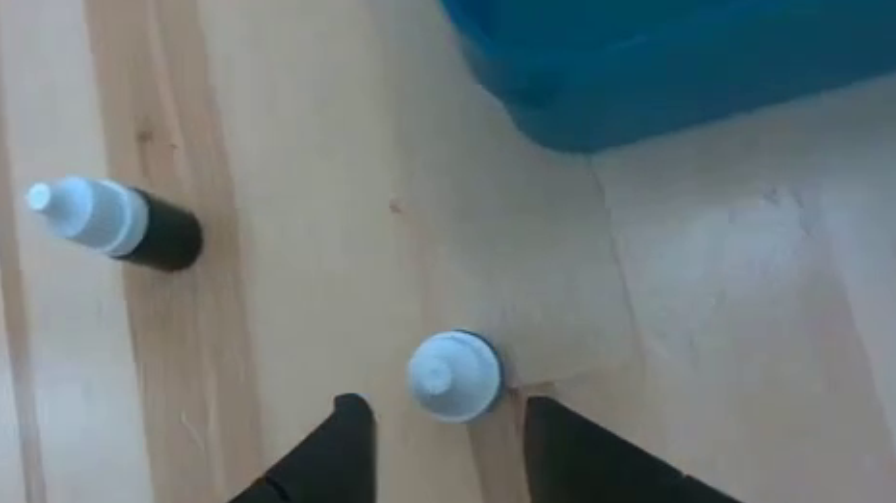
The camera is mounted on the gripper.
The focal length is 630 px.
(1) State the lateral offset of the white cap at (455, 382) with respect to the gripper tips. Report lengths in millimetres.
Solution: 1 to the right
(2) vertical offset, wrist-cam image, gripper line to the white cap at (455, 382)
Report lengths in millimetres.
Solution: 4 up
